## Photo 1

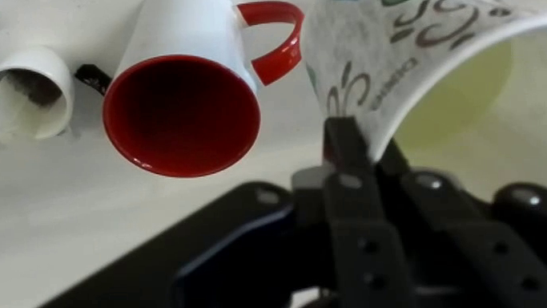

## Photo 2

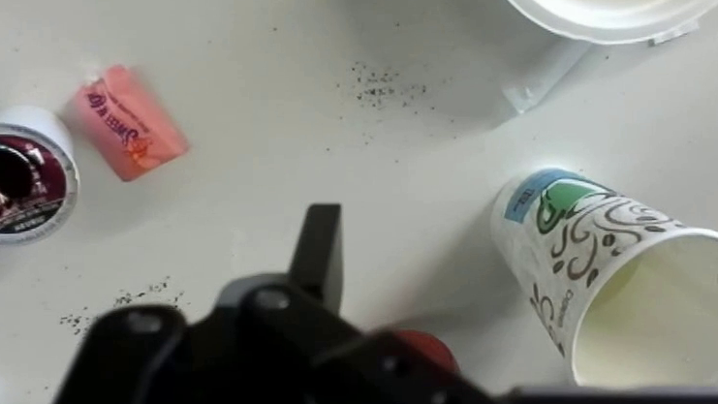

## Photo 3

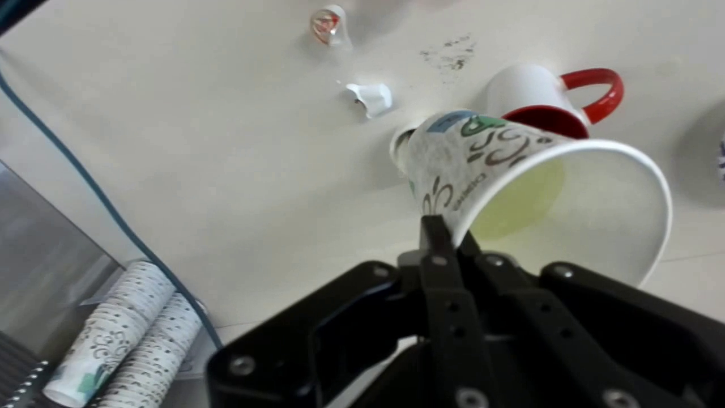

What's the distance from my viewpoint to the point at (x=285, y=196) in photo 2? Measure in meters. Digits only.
0.348
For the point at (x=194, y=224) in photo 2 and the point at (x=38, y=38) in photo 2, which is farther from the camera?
point at (x=194, y=224) in photo 2
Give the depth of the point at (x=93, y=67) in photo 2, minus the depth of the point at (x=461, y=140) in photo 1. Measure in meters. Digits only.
0.089
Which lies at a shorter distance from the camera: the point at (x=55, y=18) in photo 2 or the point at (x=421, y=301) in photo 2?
point at (x=55, y=18) in photo 2
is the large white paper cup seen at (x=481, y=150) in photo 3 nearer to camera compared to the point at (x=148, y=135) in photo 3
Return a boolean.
true
